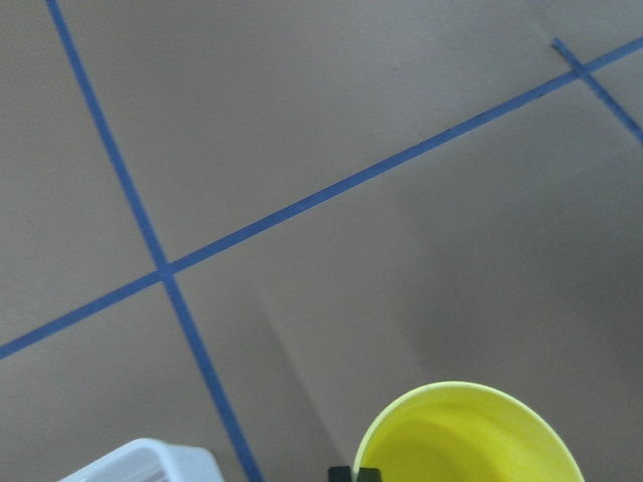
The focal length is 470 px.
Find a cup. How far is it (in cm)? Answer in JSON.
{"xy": [447, 431], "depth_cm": 22.9}
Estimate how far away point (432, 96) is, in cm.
41.8
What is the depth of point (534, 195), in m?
0.380
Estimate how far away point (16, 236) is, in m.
0.414
